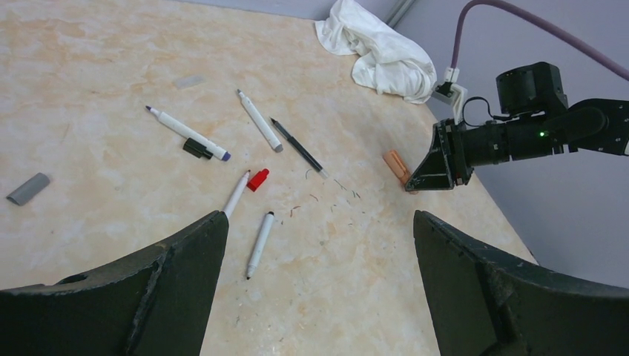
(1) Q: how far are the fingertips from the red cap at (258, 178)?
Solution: 258 mm away.
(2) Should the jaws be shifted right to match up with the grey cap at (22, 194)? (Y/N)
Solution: N
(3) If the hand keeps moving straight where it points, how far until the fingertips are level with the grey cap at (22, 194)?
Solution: 82 mm along the approach axis.
